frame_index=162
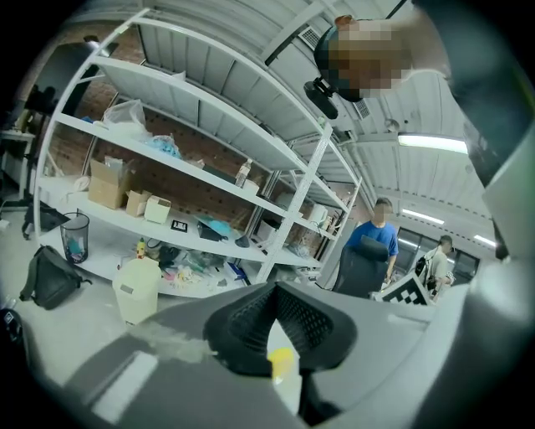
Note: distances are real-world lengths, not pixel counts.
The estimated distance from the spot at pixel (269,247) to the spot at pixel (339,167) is 1.220 meters.
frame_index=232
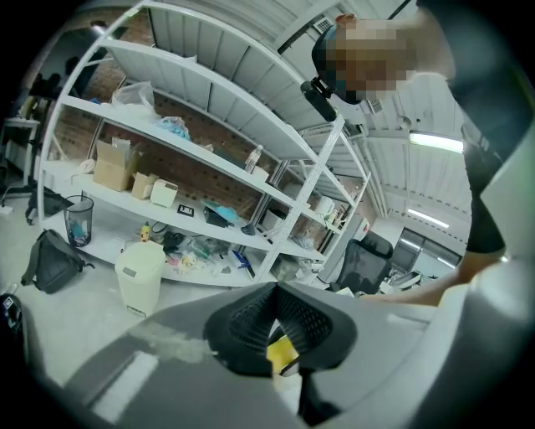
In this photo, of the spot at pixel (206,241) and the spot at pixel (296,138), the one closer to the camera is the spot at pixel (296,138).
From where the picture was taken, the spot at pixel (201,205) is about 1.017 meters away.
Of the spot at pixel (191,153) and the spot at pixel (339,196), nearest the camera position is the spot at pixel (191,153).
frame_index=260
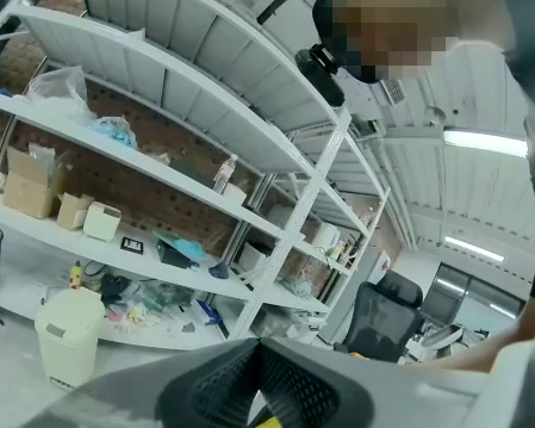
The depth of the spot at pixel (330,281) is 2.357 meters.
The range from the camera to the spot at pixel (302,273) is 1.903 meters.
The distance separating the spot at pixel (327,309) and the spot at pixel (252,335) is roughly 0.737 meters.
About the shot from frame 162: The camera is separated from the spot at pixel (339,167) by 1.325 meters.
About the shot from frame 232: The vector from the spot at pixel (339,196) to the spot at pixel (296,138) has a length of 1.074 meters.
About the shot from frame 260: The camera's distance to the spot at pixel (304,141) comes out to 1.522 meters.
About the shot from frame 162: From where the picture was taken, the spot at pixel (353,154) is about 1.745 meters away.
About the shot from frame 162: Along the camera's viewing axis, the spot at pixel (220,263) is 1.194 meters out.
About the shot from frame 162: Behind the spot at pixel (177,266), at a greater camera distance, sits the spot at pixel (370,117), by 0.349 meters.
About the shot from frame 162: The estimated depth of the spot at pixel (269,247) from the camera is 1.148 meters.
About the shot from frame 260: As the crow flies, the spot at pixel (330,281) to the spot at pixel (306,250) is 1.533 meters.
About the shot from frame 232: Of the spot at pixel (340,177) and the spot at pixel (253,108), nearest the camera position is the spot at pixel (253,108).
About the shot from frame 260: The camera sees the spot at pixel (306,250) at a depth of 1.155 meters.
